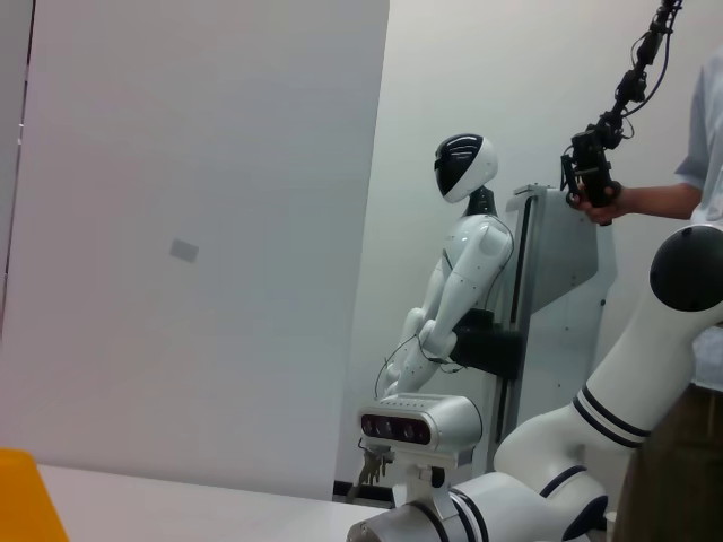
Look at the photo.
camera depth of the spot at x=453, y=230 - 210.0 cm.
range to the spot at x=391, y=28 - 271.0 cm.
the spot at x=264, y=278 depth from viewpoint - 79.6 cm.
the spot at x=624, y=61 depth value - 273.1 cm.
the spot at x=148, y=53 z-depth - 78.5 cm.
